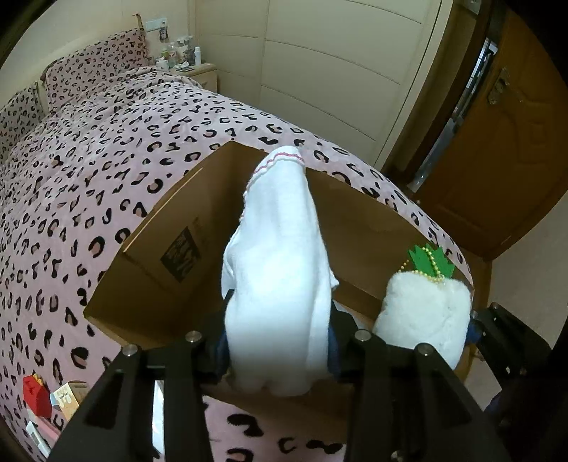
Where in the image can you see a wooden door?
(497, 160)

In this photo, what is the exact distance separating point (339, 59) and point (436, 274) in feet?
3.198

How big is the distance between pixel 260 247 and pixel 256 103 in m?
1.392

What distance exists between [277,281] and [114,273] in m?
0.080

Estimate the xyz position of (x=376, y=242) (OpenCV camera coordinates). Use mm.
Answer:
(77, 4, 158)

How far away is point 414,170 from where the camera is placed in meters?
1.183

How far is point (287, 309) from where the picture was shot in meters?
0.077

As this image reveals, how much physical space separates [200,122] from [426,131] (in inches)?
46.42

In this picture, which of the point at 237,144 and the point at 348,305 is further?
the point at 348,305

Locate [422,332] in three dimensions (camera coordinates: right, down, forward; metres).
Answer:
(0.074, 0.049, 0.086)

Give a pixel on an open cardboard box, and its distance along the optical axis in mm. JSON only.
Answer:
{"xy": [149, 256], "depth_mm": 109}

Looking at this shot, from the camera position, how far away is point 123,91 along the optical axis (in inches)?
23.91

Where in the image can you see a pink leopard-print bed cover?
(89, 171)

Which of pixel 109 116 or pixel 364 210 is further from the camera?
pixel 109 116

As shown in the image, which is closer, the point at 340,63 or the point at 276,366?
the point at 276,366

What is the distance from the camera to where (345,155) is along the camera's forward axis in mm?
412

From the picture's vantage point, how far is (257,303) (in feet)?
0.261

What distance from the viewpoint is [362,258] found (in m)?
0.176

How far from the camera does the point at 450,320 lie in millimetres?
86

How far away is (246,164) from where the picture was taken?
14.8 cm
